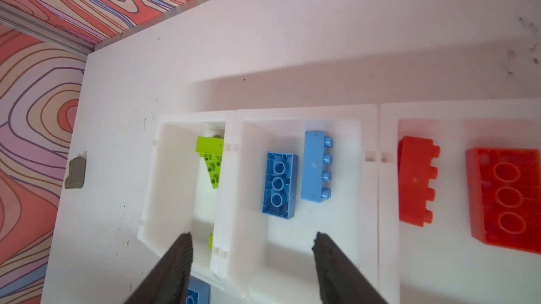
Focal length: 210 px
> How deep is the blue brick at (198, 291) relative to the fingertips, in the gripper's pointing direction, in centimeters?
approximately 8.4 cm
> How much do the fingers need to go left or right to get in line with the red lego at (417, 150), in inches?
5.3 in right
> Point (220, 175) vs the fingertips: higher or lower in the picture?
higher
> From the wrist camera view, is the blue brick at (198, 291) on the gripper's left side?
yes
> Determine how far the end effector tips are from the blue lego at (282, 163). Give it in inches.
approximately 5.5 in
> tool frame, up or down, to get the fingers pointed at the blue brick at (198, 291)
down
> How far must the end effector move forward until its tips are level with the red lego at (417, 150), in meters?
approximately 0.077 m
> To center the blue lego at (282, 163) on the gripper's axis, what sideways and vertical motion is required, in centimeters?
3.6 cm right / 5.1 cm down
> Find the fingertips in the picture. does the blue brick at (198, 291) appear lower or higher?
lower
